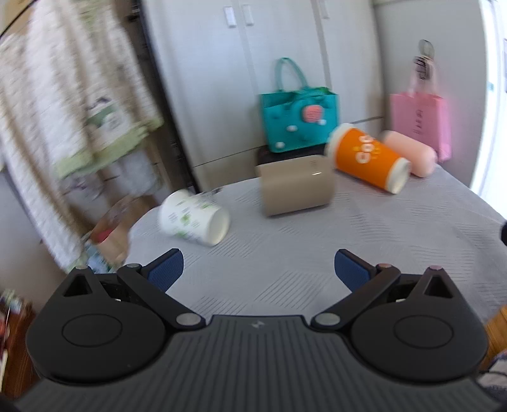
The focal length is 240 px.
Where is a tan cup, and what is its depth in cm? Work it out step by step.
Pixel: (300, 183)
Opposite edges: (261, 191), (334, 177)
Apparent span = sqrt((334 - 261)^2 + (191 - 177)^2) = 74 px
Actual span ≈ 10.5 cm
Depth = focal length * actual span / apparent span = 240 * 10.5 / 74 = 34.1 cm
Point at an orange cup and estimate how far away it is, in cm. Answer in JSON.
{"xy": [356, 153], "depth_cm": 36.0}
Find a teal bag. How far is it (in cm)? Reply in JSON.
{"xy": [298, 119], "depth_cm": 83.8}
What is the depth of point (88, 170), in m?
0.570
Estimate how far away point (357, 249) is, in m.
0.271
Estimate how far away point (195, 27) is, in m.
0.742
